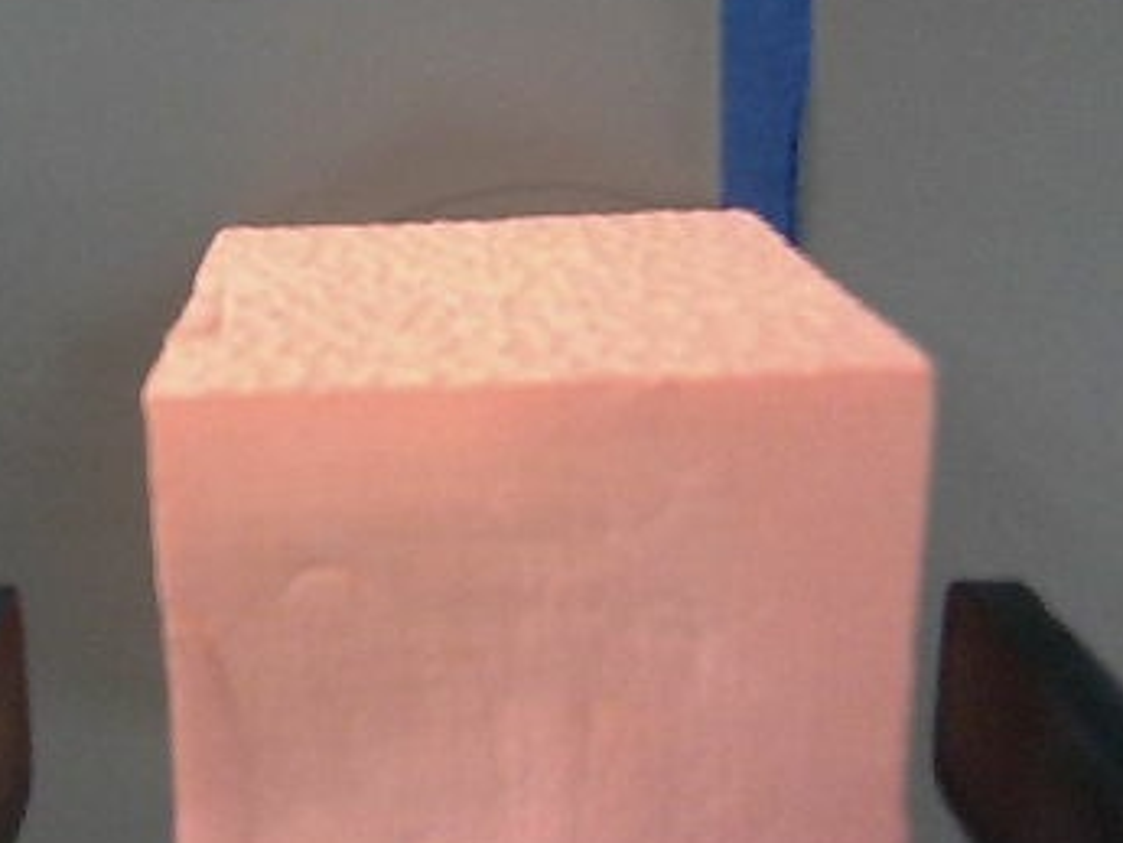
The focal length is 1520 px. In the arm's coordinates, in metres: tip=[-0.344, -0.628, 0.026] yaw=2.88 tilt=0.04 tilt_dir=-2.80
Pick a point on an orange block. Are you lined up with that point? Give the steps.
Orange block: at (538, 623)
Going straight down, the gripper lands at: (478, 628)
Offset right in the image ≈ 0.001 m
Offset up in the image ≈ 0.018 m
Image right, in the arm's axes = (cos(yaw), sin(yaw)) = (cos(2.88), sin(2.88)) = (-0.966, 0.259)
Image up, in the arm's axes = (-sin(yaw), cos(yaw)) = (-0.259, -0.966)
Move = offset right × image right + offset up × image up = 0.001 × (-0.966, 0.259) + 0.018 × (-0.259, -0.966) = (-0.006, -0.017) m
Target = tip + move = (-0.344, -0.628) + (-0.006, -0.017) = (-0.350, -0.645) m
Distance to move = √((-0.006)² + (-0.017)²) = 0.018 m
Lined up (within 0.02 m)? 0.018 < 0.02, so yes
